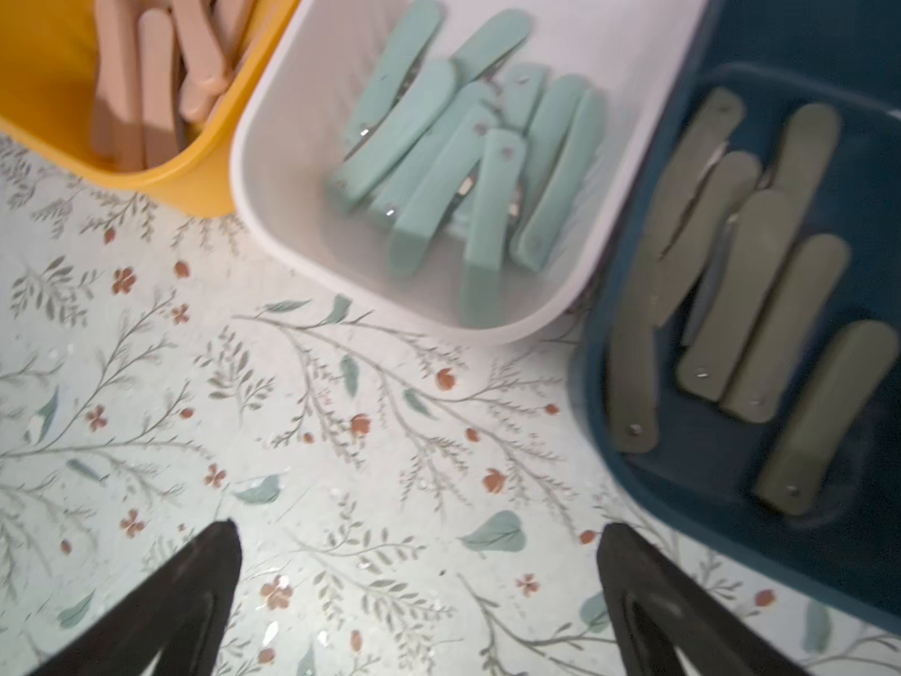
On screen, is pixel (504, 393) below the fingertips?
no
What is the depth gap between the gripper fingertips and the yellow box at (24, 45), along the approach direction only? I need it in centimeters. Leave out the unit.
20.2
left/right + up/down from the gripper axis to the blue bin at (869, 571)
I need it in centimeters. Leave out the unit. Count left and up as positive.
[-18.3, -6.3]
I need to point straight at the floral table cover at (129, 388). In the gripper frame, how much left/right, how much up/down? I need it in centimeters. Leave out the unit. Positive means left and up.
[17.9, -4.5]
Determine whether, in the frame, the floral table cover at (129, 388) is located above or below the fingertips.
above
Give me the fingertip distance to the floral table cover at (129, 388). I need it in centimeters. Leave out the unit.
22.5
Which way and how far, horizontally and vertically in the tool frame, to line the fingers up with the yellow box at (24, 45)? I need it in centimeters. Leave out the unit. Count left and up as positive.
[23.3, 12.8]
